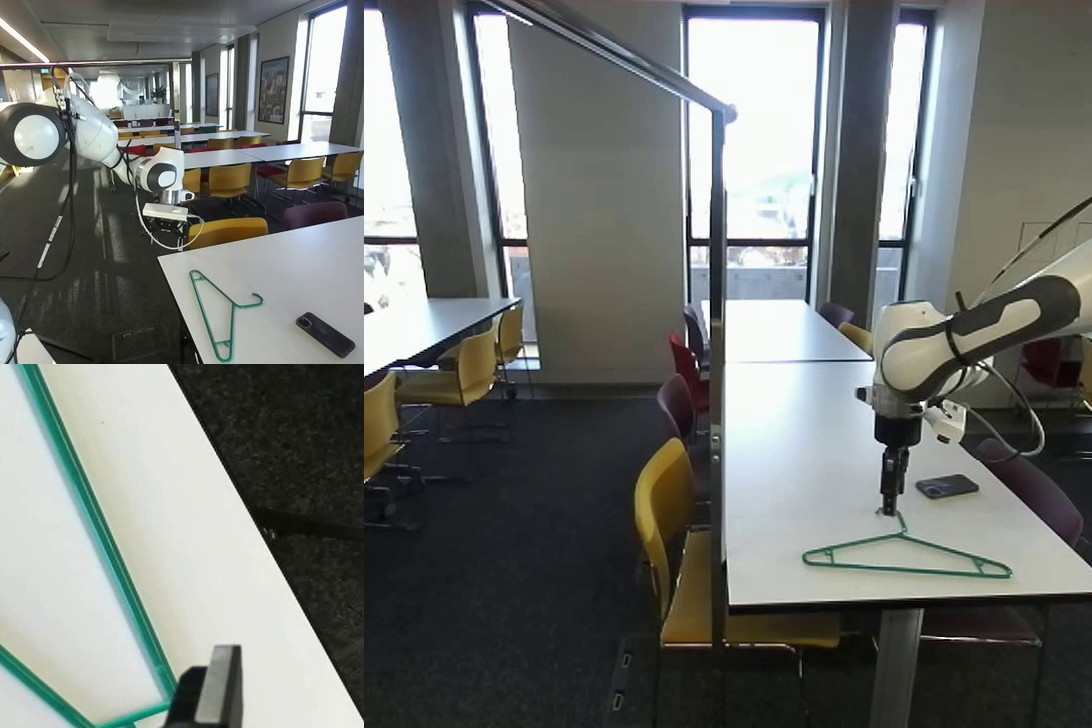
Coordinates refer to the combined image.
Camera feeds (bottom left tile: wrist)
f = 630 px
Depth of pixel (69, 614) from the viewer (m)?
Around 0.385 metres.

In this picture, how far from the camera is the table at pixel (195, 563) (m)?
Depth: 0.372 metres.

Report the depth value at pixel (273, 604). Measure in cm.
It's roughly 37.3 centimetres from the lens.

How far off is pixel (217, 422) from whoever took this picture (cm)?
Its depth is about 108.6 centimetres.

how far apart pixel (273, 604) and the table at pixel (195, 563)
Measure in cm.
Close to 5.3 centimetres.

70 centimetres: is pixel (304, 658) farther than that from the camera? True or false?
false

